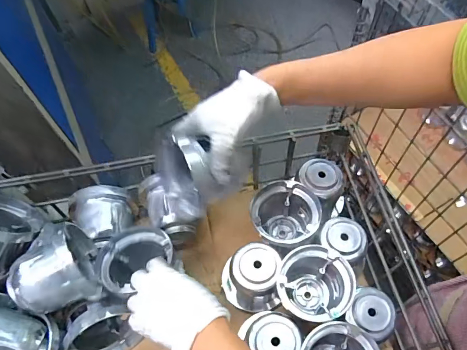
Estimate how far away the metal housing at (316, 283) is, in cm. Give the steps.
Edge pixels: (276, 283), (356, 283)
Physical size ~ 10.5 cm
Size in pixels = 356 - 276 = 80 px
Focal length ~ 360 px
Depth = focal length * physical size / size in pixels = 360 * 10.5 / 80 = 47.2 cm
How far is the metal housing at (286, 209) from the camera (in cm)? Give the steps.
Edge pixels: (250, 213), (322, 213)
Physical size ~ 10.3 cm
Size in pixels = 322 - 250 = 72 px
Depth = focal length * physical size / size in pixels = 360 * 10.3 / 72 = 51.5 cm
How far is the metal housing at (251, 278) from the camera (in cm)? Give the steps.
Edge pixels: (252, 242), (252, 313)
Physical size ~ 9.4 cm
Size in pixels = 313 - 242 = 71 px
Depth = focal length * physical size / size in pixels = 360 * 9.4 / 71 = 47.7 cm
